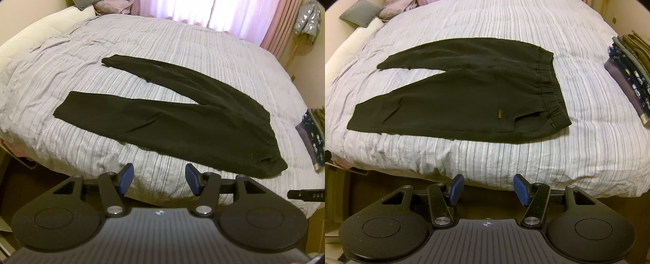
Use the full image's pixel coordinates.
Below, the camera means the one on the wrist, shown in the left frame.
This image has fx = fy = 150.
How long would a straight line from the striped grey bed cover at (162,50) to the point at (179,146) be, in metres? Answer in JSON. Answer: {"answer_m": 0.645}
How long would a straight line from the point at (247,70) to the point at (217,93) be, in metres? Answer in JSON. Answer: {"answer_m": 0.461}
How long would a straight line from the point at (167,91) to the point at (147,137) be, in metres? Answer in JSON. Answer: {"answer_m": 0.236}
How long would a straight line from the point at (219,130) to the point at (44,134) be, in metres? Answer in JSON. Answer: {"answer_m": 0.590}
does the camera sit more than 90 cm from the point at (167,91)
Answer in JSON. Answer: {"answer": false}
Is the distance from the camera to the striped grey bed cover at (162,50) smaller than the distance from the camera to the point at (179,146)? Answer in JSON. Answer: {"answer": false}
